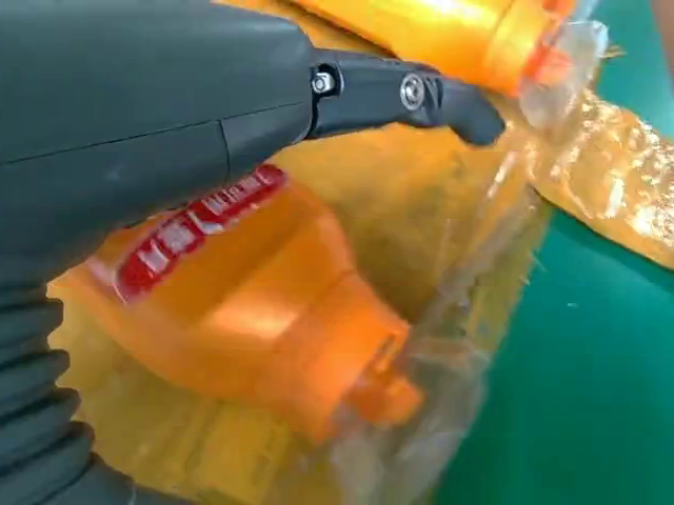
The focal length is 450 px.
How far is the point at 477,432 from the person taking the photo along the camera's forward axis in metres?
0.165

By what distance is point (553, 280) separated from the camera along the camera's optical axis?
0.654ft

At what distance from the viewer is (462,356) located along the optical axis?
179mm

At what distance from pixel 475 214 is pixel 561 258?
0.150 feet

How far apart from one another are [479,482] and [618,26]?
0.296m

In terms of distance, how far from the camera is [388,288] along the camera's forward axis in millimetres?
197

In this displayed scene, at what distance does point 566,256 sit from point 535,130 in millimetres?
71

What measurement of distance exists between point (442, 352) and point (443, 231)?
5.8 cm

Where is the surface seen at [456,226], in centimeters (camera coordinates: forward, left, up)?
(20.8, -5.6, 1.2)

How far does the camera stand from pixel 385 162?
218 mm

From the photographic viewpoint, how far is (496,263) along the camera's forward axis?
0.662ft

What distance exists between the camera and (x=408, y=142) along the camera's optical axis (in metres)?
0.223

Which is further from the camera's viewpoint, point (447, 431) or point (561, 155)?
point (561, 155)

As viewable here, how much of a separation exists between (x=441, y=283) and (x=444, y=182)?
52mm

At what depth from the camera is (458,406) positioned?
168 millimetres

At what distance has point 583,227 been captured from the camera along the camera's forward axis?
21.4cm

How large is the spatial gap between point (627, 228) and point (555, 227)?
0.036 meters

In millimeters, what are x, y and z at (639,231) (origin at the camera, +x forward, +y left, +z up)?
(209, -149, 10)

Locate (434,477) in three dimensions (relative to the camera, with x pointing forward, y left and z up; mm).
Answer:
(157, -35, -80)
